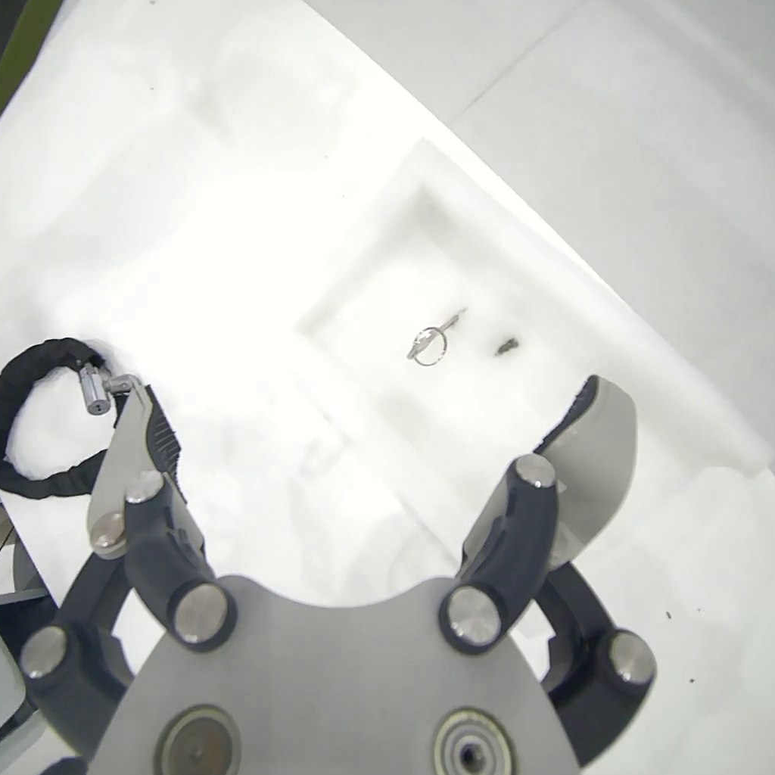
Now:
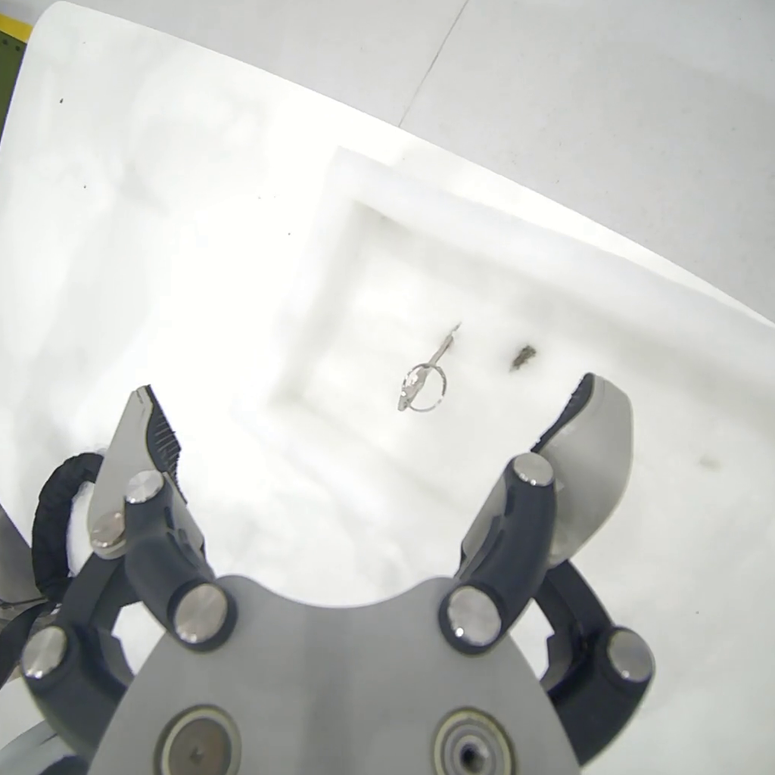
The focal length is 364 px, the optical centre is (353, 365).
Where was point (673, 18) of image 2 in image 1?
[687, 130]
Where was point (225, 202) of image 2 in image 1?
[292, 149]
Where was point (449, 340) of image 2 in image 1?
[455, 319]
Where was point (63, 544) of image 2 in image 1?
[9, 425]
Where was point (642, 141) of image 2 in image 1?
[628, 226]
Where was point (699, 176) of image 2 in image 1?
[664, 269]
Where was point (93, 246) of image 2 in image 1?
[142, 146]
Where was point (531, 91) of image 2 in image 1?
[552, 151]
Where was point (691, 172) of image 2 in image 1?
[659, 264]
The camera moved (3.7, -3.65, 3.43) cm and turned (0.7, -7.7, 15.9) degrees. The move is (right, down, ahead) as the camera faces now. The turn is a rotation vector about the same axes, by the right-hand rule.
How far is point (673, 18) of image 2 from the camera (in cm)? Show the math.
Match in image 1: (687, 130)
Lens distortion: too large to triangulate
Estimated depth ≈ 56.1 cm
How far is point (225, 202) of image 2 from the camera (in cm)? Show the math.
Match in image 1: (292, 149)
Lens distortion: small
Corrected for the turn = (292, 149) rotated by (-0.7, 7.7, -15.9) degrees = (287, 177)
Shift in x = 287 − 225 = 62 px
Pixels from centre = 287 − 353 = -66 px
Depth = (focal length × move right − pixels from centre × move ahead) / shift = (364 × 3.7 − (-66) × 3.43) / 62 = (1346.8 − (-226.38)) / 62 = 1573.18 / 62 = 25.4 cm
